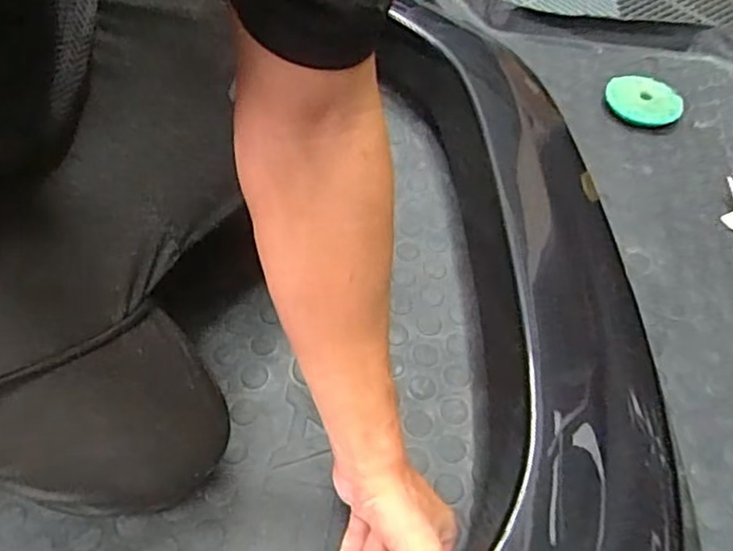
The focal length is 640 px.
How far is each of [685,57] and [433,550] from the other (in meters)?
0.833

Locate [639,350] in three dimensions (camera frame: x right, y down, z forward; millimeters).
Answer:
(228, 63, 546)

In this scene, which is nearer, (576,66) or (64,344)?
(64,344)

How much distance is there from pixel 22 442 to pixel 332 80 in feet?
0.940

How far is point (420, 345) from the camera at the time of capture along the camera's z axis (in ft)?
2.028

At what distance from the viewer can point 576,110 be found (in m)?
0.857

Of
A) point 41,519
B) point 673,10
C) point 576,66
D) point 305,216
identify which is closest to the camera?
point 305,216

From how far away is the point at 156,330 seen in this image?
0.450 m

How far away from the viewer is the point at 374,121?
1.166 feet

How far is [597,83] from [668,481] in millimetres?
603

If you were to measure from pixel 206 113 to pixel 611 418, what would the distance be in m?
0.396

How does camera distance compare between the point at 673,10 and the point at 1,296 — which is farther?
the point at 673,10

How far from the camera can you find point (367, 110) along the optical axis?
35.0 cm

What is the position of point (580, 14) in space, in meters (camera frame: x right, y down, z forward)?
(0.330, -0.402, 1.001)

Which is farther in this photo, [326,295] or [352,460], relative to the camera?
[352,460]

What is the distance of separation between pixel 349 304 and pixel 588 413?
22.0cm

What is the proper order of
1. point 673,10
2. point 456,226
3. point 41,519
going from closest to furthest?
point 41,519
point 456,226
point 673,10

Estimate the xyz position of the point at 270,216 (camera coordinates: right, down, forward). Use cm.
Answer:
(-5.4, -3.3, 35.9)

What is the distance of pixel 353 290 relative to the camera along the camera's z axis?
37.8cm

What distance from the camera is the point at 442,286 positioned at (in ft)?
2.179

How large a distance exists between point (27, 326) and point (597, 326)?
429mm

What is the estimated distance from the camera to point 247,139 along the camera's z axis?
348 millimetres

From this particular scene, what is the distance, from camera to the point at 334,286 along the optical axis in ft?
1.220
